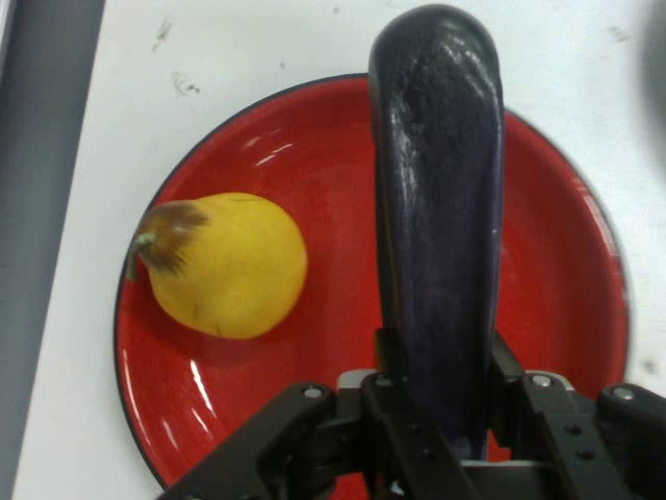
How far from the camera would you say the glossy dark purple eggplant located at (437, 207) is?

0.150m

How far from the camera would you say the spot at (159, 277) is?

0.280m

How far from the camera would you say the spot at (228, 371) is?

0.338m

How far from the camera would you say the spot at (620, 68) is?

0.342m

How far from the camera would you say the spot at (37, 17) is?

0.409m

